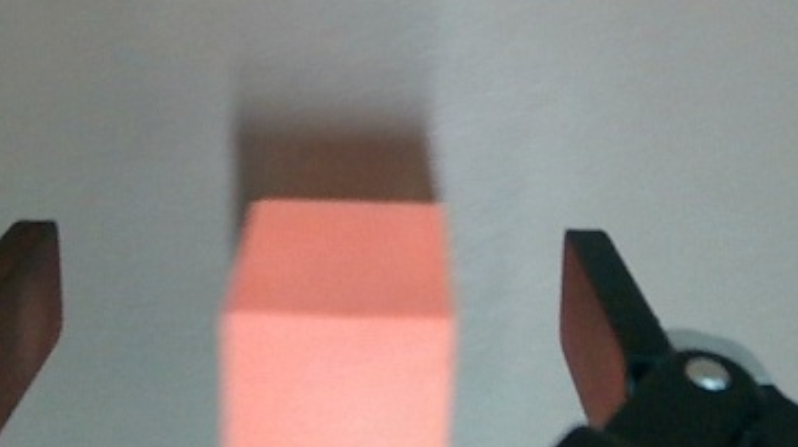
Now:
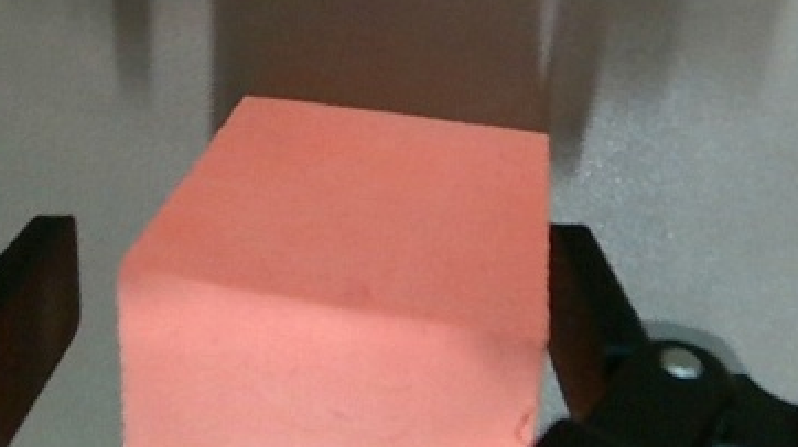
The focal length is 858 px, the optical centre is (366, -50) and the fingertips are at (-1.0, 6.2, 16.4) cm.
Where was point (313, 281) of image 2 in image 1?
[328, 304]
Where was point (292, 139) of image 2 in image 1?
[297, 224]
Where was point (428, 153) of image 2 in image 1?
[373, 230]
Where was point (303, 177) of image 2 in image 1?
[305, 253]
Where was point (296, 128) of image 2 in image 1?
[297, 218]
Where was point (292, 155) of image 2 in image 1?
[299, 233]
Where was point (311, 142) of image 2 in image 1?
[308, 224]
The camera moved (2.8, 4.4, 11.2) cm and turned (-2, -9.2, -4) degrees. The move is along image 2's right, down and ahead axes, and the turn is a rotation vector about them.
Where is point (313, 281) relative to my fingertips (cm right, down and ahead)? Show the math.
In image 1: (328, 304)
Lens distortion: small
Without the rotation = (328, 304) rotated by (2, 9.2, 4) degrees = (442, 272)
Shift in x = 442 − 313 = 129 px
Pixels from centre = 442 − 366 = 76 px
Depth = (focal length × move right − pixels from centre × move ahead) / shift = (858 × 2.8 − 76 × 11.2) / 129 = (2402.4 − 851.2) / 129 = 1551.2 / 129 = 12.0 cm
Right of the camera = (x − centre x) × depth / focal length = (313 − 366) × 12.0 / 858 = -0.7 cm
Down from the camera = (y − centre y) × depth / focal length = (281 − (-50)) × 12.0 / 858 = 4.6 cm
From the fingertips = (right, down, depth) − fingertips = (-0.7, 4.6, 12.0) − (-1.0, 6.2, 16.4) = (0.3, -1.6, -4.4) cm
Is that point where the fingertips would close? no
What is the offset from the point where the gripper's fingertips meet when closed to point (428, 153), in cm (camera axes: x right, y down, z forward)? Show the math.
In image 1: (373, 230)
Lens distortion: small
Without the rotation = (373, 230) rotated by (2, 9.2, 4) degrees = (493, 205)
Shift in x = 493 − 428 = 65 px
Pixels from centre = 493 − 366 = 127 px
Depth = (focal length × move right − pixels from centre × move ahead) / shift = (858 × 2.8 − 127 × 11.2) / 65 = (2402.4 − 1422.4) / 65 = 980 / 65 = 15.1 cm
Right of the camera = (x − centre x) × depth / focal length = (428 − 366) × 15.1 / 858 = 1.1 cm
Down from the camera = (y − centre y) × depth / focal length = (153 − (-50)) × 15.1 / 858 = 3.6 cm
From the fingertips = (right, down, depth) − fingertips = (1.1, 3.6, 15.1) − (-1.0, 6.2, 16.4) = (2.1, -2.6, -1.3) cm
Is that point where the fingertips would close? no
